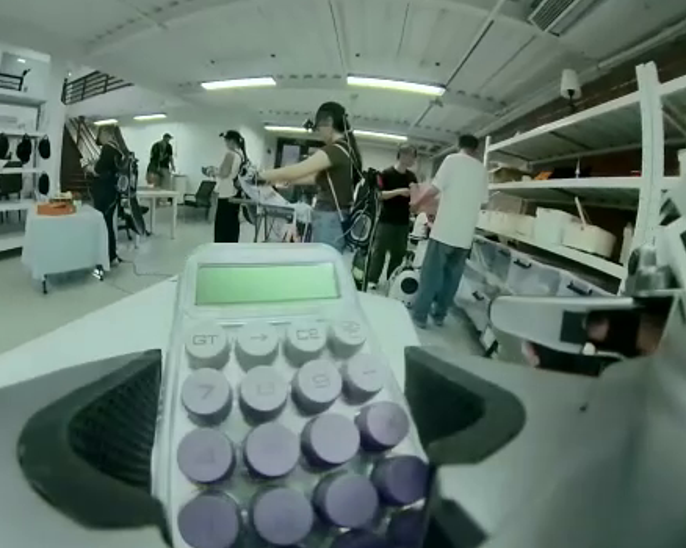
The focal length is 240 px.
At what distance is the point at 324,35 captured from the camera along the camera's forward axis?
6.153 ft

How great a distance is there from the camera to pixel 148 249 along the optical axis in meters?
2.39

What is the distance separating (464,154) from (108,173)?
10.463 ft

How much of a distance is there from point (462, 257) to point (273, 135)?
4.17 metres

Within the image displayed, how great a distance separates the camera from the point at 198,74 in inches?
101.57

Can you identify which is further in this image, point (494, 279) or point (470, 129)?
point (470, 129)

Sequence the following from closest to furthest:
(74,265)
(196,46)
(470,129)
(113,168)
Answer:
1. (74,265)
2. (113,168)
3. (196,46)
4. (470,129)

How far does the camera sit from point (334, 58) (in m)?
2.39

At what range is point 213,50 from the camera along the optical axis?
2.01m

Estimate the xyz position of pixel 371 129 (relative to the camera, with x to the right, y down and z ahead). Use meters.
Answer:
(0.763, -3.091, 4.633)

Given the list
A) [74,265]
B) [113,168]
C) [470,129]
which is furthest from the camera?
[470,129]

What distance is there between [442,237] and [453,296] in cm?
64.5

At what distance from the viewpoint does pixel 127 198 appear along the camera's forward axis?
61.02 inches

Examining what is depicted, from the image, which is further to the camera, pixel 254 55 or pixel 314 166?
pixel 254 55

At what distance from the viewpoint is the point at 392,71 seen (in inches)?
102.20

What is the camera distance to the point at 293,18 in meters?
1.55

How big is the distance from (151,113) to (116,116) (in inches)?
45.26

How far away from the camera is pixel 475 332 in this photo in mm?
2390

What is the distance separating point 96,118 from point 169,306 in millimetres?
7365

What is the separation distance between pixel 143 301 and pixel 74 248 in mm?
1875

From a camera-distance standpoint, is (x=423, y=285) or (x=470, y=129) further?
(x=470, y=129)

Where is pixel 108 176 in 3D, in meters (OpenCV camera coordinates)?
(-2.067, -0.830, 1.326)

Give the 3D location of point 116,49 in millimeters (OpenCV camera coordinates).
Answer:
(-2927, -3064, 1331)
